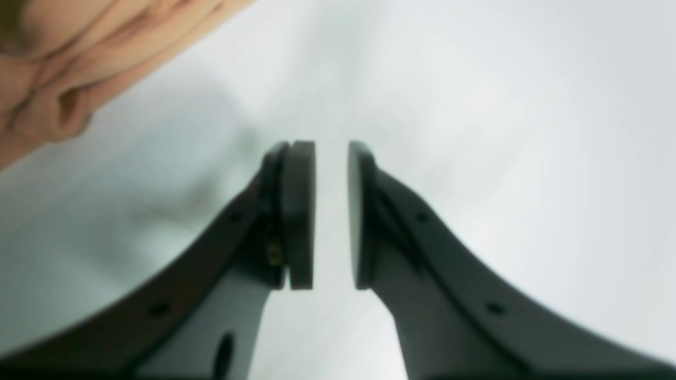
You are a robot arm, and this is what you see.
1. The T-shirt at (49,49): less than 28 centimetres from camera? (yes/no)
Yes.
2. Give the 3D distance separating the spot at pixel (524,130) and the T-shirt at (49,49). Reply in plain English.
They're about 24.5 centimetres apart.
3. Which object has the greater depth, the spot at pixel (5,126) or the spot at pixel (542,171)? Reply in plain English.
The more distant is the spot at pixel (542,171).
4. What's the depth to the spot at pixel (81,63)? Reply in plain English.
The camera is 14.9 centimetres from the spot at pixel (81,63).
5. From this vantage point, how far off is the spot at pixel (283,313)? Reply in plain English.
I'd say 17.7 centimetres.
